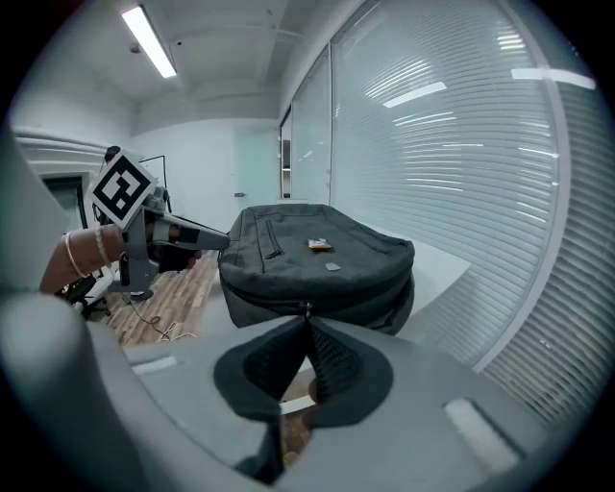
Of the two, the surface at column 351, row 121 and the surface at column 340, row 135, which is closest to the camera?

The surface at column 351, row 121 is nearer the lens.

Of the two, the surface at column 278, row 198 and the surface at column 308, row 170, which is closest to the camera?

The surface at column 308, row 170 is nearer the lens.

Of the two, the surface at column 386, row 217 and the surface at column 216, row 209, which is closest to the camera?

The surface at column 386, row 217 is nearer the lens.

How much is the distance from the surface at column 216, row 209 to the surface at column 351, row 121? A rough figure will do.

Just about 274 cm.

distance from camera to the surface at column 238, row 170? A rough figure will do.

I'd estimate 243 cm.

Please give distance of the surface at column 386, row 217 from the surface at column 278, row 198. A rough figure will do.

Around 260 cm.

